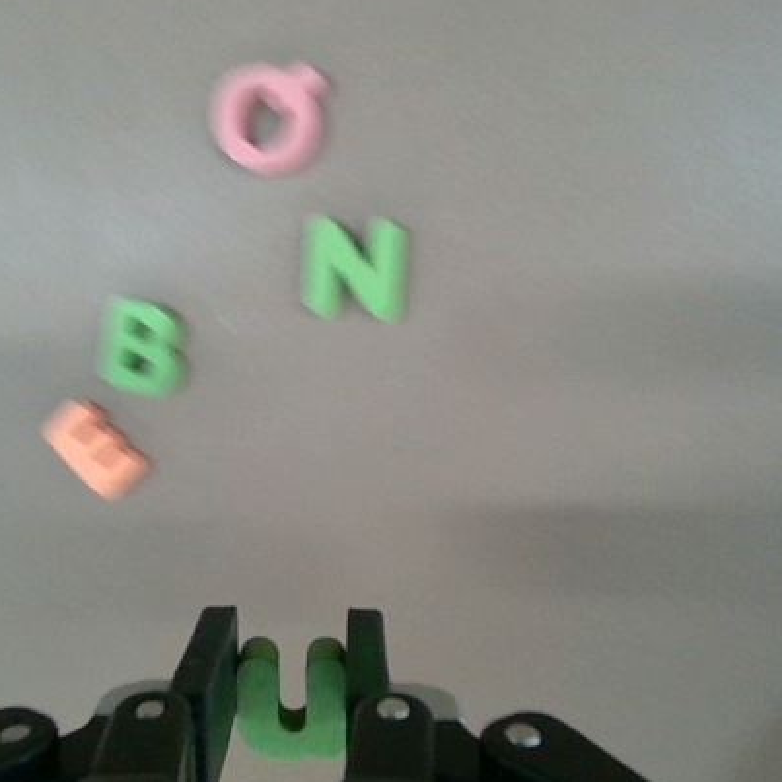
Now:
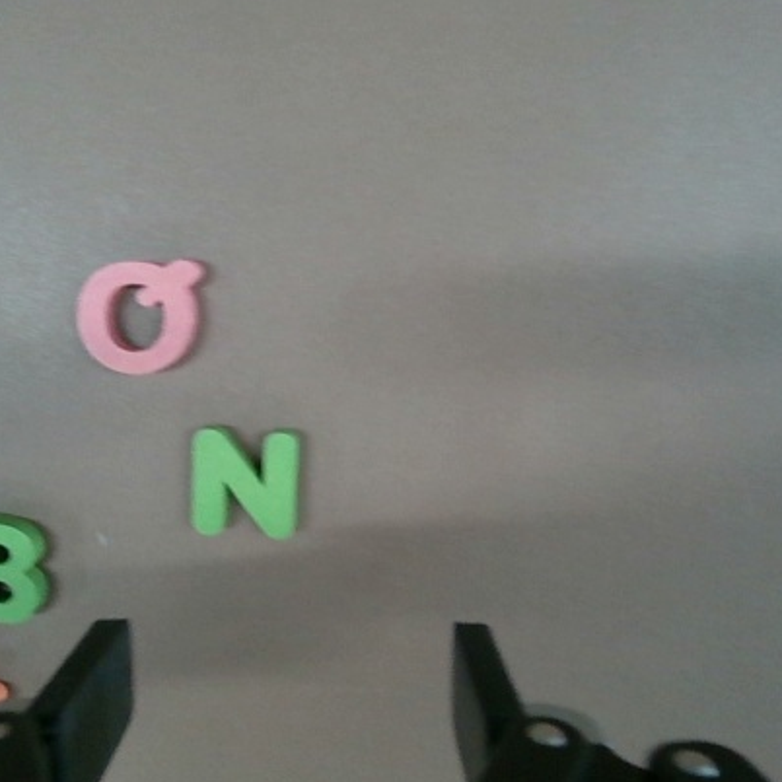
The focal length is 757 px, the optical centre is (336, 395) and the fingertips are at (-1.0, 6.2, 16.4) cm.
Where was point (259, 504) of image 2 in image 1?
[369, 289]
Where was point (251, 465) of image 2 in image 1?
[363, 256]
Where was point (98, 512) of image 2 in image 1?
[226, 295]
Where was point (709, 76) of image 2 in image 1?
out of view
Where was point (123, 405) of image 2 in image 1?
[249, 198]
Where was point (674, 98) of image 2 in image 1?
out of view
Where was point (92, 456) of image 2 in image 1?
[222, 247]
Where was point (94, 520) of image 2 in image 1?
[222, 303]
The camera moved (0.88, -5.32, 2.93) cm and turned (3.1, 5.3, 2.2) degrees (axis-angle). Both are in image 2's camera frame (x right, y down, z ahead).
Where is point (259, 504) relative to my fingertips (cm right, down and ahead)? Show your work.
Match in image 1: (369, 289)
Lens distortion: small
Corrected for the turn = (369, 289) rotated by (-3.1, -5.3, -2.2) degrees = (296, 331)
Disparity in y = 331 - 504 = -173 px
Pixels from centre = 331 - 395 = -64 px
Depth = (focal length * move down - pixels from centre * move ahead) / disparity = (757 * (-5.32) - (-64) * 2.93) / (-173) = (-4027.24 - (-187.52)) / (-173) = -3839.72 / (-173) = 22.2 cm
Right of the camera = (x - centre x) * depth / focal length = (259 - 336) * 22.2 / 757 = -2.3 cm
Down from the camera = (y - centre y) * depth / focal length = (504 - 395) * 22.2 / 757 = 3.2 cm
Offset = (right, down, depth) - fingertips = (-2.3, 3.2, 22.2) - (-1.0, 6.2, 16.4) = (-1.3, -3.0, 5.8) cm
Would closing now pinch that exact spot? no
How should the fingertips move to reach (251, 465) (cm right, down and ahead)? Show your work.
Match in image 1: (363, 256)
Lens distortion: small
Corrected for the turn = (363, 256) rotated by (-3.1, -5.3, -2.2) degrees = (288, 298)
Disparity in y = 298 - 465 = -167 px
Pixels from centre = 298 - 395 = -97 px
Depth = (focal length * move down - pixels from centre * move ahead) / disparity = (757 * (-5.32) - (-97) * 2.93) / (-167) = (-4027.24 - (-284.21)) / (-167) = -3743.03 / (-167) = 22.4 cm
Right of the camera = (x - centre x) * depth / focal length = (251 - 336) * 22.4 / 757 = -2.5 cm
Down from the camera = (y - centre y) * depth / focal length = (465 - 395) * 22.4 / 757 = 2.1 cm
Offset = (right, down, depth) - fingertips = (-2.5, 2.1, 22.4) - (-1.0, 6.2, 16.4) = (-1.5, -4.1, 6.0) cm
Would closing now pinch that exact spot? no
